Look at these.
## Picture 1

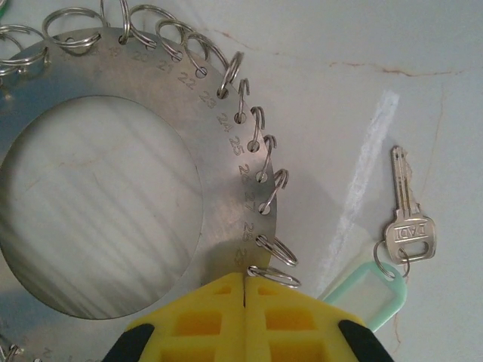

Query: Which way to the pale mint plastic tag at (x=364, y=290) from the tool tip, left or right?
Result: right
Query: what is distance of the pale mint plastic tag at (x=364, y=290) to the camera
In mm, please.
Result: 130
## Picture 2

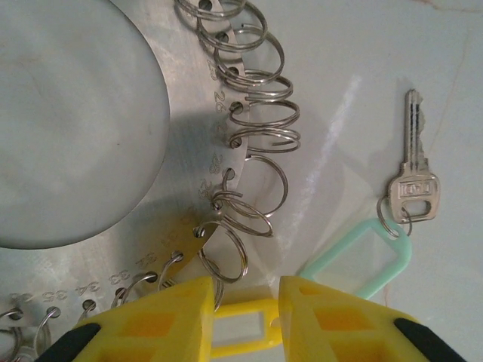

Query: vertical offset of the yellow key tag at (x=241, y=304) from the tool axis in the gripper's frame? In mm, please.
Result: down 20
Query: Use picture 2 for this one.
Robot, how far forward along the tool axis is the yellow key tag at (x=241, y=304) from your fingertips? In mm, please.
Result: 12
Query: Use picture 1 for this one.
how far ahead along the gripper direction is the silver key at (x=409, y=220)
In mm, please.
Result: 43
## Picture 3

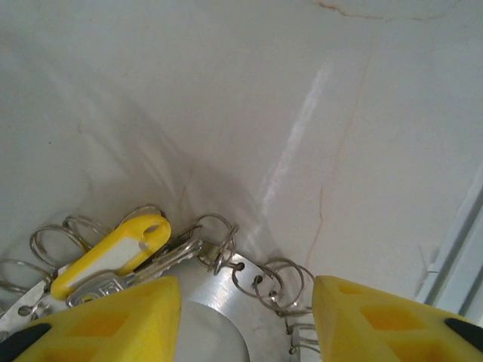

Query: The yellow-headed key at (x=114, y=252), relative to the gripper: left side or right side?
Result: left
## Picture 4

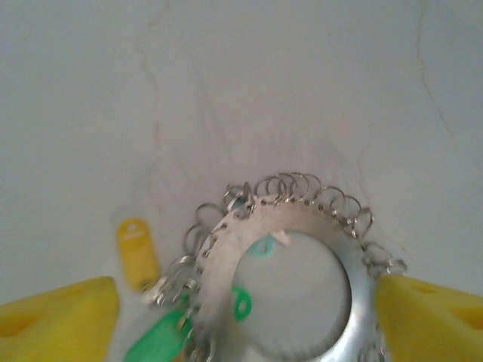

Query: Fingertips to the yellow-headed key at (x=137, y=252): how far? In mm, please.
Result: 125
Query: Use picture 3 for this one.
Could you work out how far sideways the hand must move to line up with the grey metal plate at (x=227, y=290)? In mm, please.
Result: left 8
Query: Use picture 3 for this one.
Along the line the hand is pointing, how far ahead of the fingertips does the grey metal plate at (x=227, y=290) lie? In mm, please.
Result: 32
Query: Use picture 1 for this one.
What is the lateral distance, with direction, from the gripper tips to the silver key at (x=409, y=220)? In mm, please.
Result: right 73
